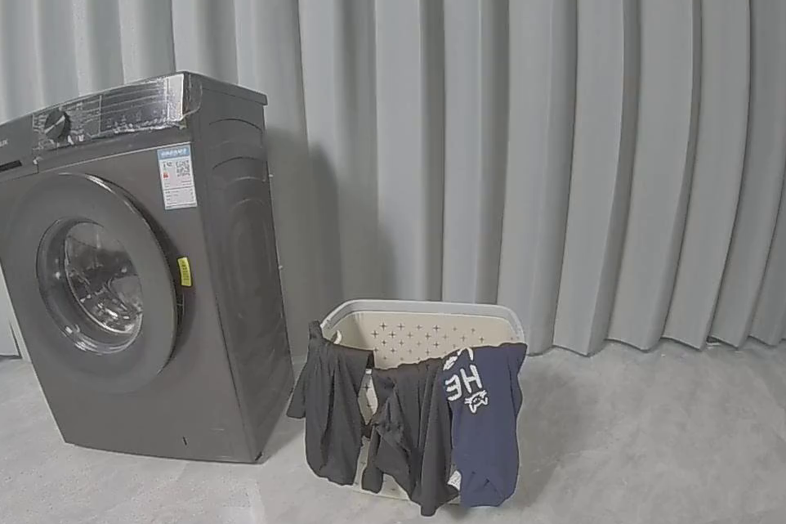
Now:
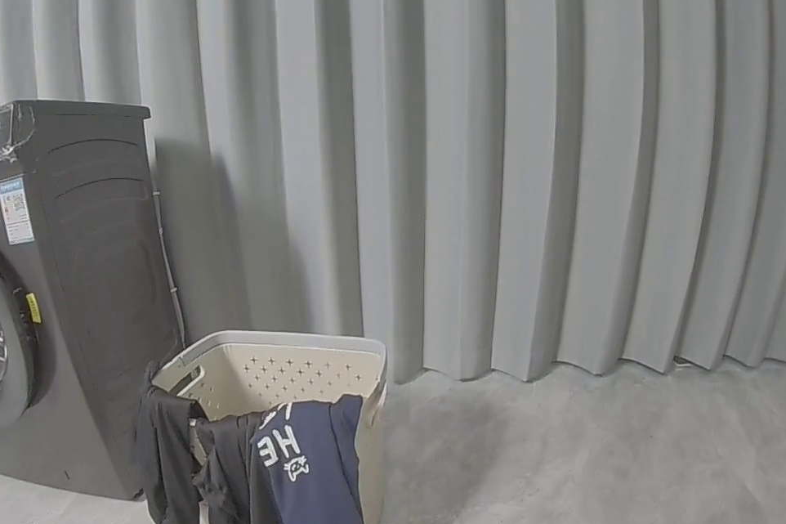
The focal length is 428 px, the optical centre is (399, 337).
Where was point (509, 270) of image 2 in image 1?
[574, 256]
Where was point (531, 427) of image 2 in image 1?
[599, 392]
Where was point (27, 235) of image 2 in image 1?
[189, 200]
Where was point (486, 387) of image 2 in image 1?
[551, 361]
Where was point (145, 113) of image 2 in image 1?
[263, 99]
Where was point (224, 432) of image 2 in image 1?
[404, 376]
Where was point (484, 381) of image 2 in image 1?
[549, 355]
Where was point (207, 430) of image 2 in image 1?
[384, 377]
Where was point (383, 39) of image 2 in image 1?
[479, 50]
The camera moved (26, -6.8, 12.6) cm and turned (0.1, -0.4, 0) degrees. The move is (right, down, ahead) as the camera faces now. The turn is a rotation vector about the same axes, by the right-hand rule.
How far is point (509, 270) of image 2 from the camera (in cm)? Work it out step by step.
Same point in image 1: (574, 256)
Lens distortion: too large to triangulate
Estimated depth ≈ 117.1 cm
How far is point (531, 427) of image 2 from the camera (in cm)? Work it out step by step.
Same point in image 1: (599, 392)
Lens distortion: too large to triangulate
Estimated depth ≈ 107.0 cm
